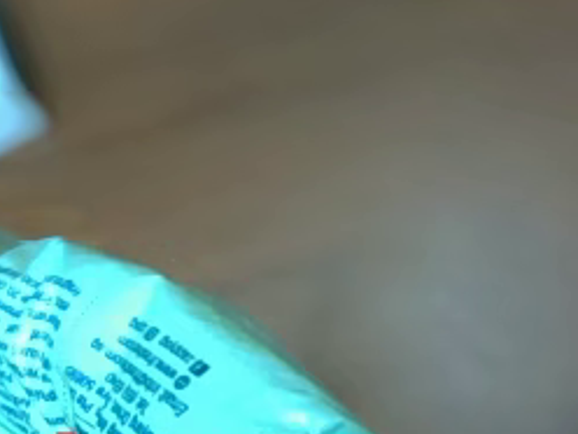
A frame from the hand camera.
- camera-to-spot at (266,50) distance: 0.45 meters
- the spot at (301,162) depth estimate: 0.42 meters
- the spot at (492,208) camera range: 0.39 meters
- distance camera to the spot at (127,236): 0.43 meters
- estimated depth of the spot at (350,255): 0.40 meters
